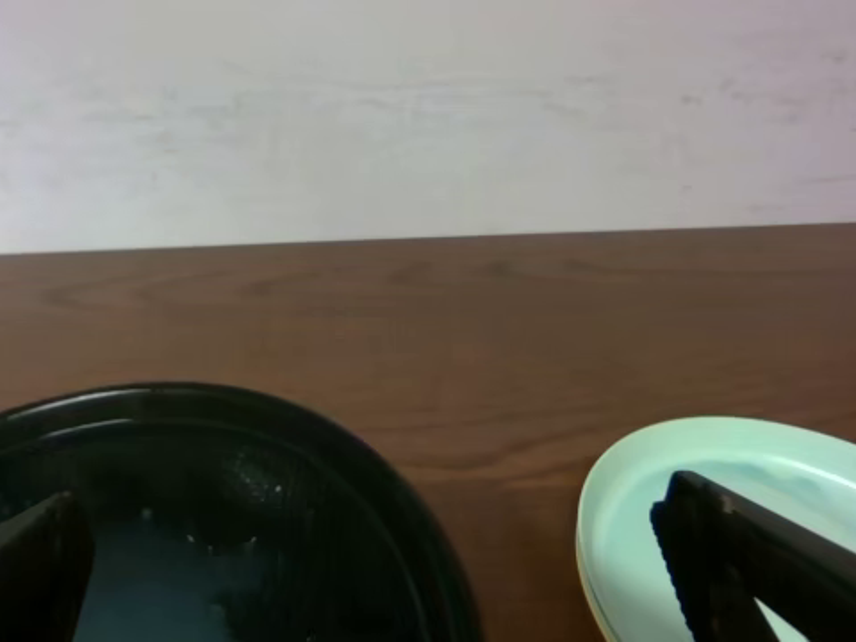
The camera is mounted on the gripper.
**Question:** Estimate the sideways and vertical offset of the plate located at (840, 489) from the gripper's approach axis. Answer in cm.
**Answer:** The alignment correction needed for the plate located at (840, 489) in the end effector's frame is 24.0 centimeters right and 12.5 centimeters down.

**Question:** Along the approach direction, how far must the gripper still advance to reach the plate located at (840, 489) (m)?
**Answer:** Ignoring sideways offset, the plate located at (840, 489) is ahead of the fingertips along the tool axis by 0.155 meters.

